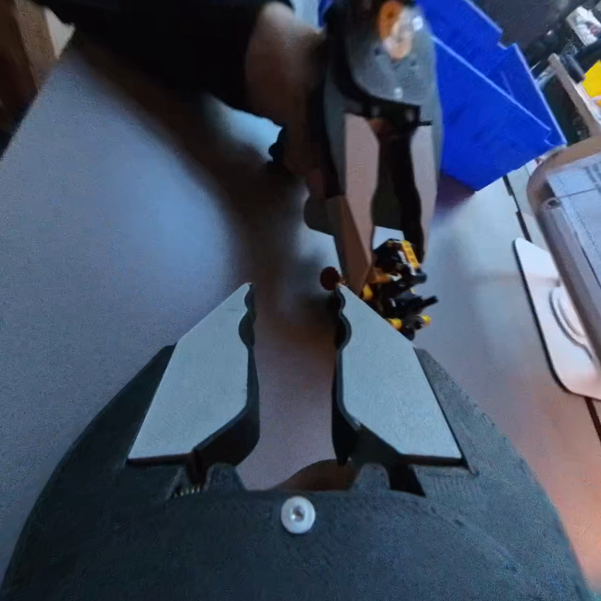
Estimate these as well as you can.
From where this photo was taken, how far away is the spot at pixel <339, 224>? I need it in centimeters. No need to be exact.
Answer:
~17 centimeters.
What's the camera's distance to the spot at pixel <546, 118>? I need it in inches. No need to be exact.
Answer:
~15 inches.
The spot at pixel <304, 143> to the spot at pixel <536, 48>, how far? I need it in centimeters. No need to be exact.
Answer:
~524 centimeters.
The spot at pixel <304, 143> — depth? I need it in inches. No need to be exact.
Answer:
~7 inches.
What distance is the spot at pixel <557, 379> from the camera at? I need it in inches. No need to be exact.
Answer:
~14 inches.
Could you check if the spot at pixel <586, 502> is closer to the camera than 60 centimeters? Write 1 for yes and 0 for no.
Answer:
1
